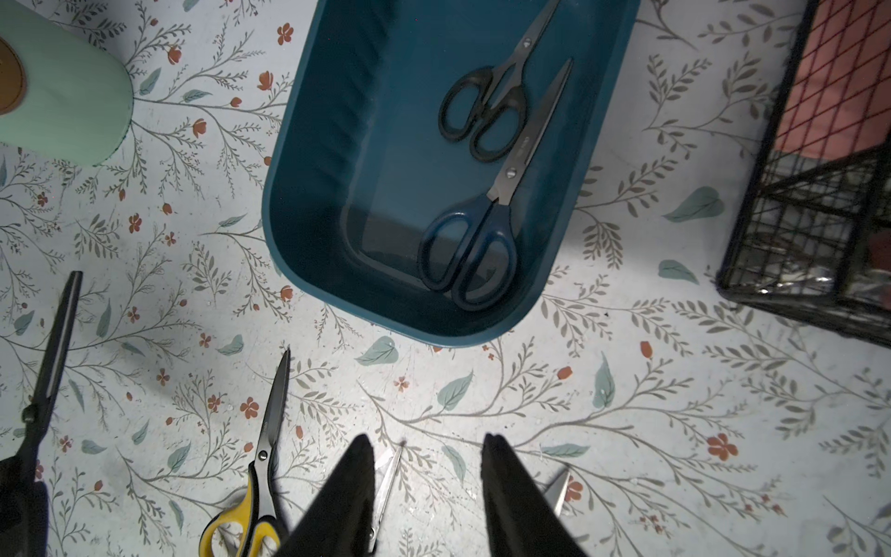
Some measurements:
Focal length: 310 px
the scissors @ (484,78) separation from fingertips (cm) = 21.7
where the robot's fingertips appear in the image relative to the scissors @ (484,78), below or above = below
